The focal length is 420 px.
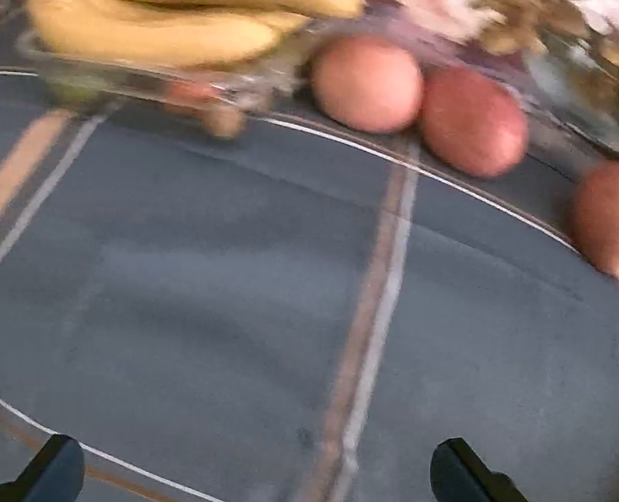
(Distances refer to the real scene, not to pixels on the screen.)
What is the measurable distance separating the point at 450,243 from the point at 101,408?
200 millimetres

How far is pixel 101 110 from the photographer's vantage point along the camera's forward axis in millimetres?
239

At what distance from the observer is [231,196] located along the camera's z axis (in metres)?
0.219

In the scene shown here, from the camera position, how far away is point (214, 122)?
0.229m

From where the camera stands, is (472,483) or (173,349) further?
(173,349)

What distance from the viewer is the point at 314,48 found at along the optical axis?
25.3 centimetres

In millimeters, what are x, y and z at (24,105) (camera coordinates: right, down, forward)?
(-198, -114, 238)

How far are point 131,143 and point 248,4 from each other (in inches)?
4.31

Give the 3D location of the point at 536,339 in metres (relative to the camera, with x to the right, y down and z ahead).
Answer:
(0.132, 0.045, 0.211)

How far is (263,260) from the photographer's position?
201mm

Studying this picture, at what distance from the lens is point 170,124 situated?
242 mm

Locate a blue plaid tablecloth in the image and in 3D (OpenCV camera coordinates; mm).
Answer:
(213,279), at (-44, 13, 190)

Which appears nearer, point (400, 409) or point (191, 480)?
point (191, 480)

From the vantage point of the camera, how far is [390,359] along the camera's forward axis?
0.187 m

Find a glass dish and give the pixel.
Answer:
(137, 79)

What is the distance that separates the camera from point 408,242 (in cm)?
22.6

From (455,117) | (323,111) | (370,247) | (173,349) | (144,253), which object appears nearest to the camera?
(173,349)

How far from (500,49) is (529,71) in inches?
1.10

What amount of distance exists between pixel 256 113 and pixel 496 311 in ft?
0.612
